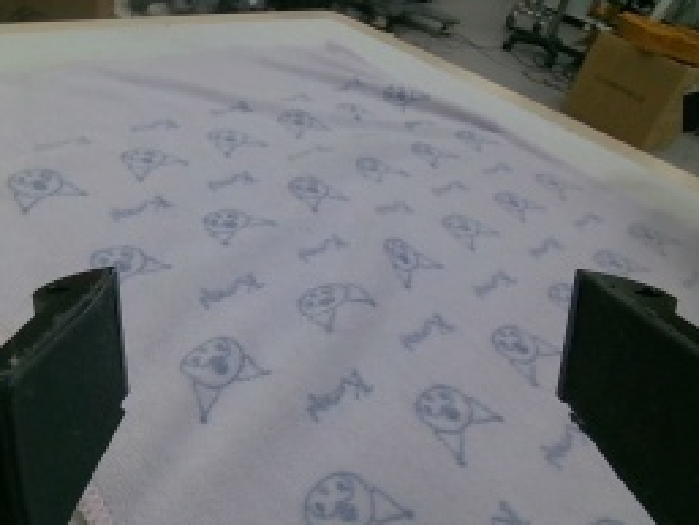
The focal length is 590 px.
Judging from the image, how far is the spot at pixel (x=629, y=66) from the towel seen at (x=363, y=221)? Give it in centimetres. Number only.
264.9
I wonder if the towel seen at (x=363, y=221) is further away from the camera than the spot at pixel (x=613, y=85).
No
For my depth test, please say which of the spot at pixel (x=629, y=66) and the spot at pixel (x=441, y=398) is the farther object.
spot at pixel (x=629, y=66)
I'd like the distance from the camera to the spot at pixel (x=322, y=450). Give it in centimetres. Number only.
17.1
